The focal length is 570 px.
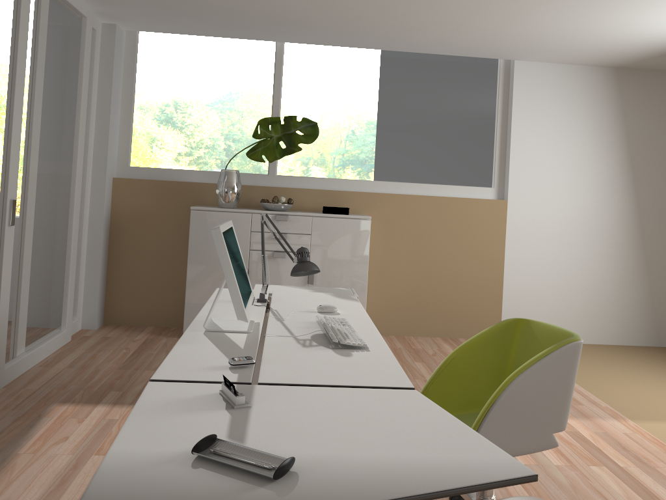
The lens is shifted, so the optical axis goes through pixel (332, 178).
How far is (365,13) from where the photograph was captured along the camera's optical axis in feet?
14.0

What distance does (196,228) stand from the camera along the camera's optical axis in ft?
15.7

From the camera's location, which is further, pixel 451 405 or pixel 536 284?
pixel 536 284

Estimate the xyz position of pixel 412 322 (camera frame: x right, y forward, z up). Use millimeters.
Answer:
(735, 5280, -1322)

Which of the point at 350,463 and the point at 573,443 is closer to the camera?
the point at 350,463

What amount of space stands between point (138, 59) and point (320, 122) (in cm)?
176

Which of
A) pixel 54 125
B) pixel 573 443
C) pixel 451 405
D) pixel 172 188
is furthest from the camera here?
pixel 172 188

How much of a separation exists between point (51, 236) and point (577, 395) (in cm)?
382

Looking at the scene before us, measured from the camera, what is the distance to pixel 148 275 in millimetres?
5108

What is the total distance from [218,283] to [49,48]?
220 centimetres

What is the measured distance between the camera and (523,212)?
5378 millimetres

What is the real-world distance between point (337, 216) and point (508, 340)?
2.64 meters

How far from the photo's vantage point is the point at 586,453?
117 inches

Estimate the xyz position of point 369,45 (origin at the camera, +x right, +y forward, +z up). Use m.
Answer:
(0.33, 5.19, 1.21)

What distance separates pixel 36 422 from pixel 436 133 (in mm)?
3916

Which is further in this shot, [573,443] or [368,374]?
[573,443]

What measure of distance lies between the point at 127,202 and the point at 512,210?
3.53 metres

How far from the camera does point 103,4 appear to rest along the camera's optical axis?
4.41 metres

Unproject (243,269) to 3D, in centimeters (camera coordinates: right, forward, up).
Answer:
(-40, 254, -40)

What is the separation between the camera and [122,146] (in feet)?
17.1

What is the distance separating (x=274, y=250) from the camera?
4859 millimetres

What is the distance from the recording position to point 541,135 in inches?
213

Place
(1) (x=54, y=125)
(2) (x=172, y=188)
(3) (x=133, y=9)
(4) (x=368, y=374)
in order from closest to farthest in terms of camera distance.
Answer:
(4) (x=368, y=374)
(1) (x=54, y=125)
(3) (x=133, y=9)
(2) (x=172, y=188)
